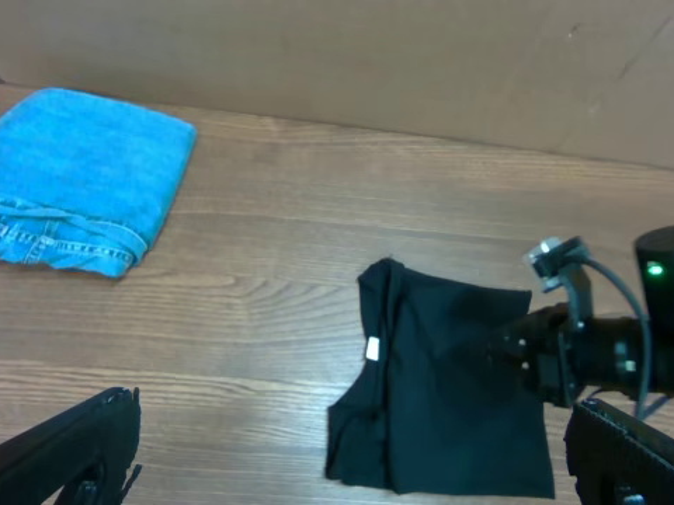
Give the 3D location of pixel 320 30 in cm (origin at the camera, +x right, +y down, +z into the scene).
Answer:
(-1.8, -26.3, 53.9)

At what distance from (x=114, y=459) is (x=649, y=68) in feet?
2.283

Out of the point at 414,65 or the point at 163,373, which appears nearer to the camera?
the point at 163,373

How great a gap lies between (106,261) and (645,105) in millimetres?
728

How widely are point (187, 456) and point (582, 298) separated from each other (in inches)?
16.86

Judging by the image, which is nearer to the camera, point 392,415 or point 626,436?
point 626,436

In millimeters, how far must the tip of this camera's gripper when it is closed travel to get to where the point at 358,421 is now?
442

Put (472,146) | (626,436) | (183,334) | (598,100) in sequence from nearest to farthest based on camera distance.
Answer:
(626,436) → (183,334) → (598,100) → (472,146)

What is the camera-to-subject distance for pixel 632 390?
336mm

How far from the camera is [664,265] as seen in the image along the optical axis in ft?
0.980

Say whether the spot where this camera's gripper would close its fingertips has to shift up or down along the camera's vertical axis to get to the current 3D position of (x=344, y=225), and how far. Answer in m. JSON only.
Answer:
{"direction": "up", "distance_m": 0.071}

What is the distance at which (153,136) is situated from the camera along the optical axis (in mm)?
596

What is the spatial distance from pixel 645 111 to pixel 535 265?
0.416m

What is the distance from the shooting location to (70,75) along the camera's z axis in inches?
24.82

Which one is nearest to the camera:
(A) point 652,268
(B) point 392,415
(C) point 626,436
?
(C) point 626,436

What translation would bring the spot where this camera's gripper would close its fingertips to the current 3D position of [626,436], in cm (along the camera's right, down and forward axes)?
(4.5, -0.3, -2.2)

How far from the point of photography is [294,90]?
63.0 centimetres

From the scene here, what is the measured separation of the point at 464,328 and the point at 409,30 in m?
0.365

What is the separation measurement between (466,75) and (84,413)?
0.605 metres

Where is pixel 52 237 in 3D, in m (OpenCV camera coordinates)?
(-0.312, -0.016, 0.513)

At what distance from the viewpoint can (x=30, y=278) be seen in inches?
21.81

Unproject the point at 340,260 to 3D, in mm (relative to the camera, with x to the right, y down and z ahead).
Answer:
(6, 10, 604)

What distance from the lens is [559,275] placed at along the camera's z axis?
0.370m

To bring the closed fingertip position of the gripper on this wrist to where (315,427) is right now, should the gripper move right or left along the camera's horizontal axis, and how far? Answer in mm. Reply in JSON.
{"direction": "left", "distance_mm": 28}

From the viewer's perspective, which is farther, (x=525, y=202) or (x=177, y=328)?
(x=525, y=202)

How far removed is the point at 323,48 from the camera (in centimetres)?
56.2

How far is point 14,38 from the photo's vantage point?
0.581 m
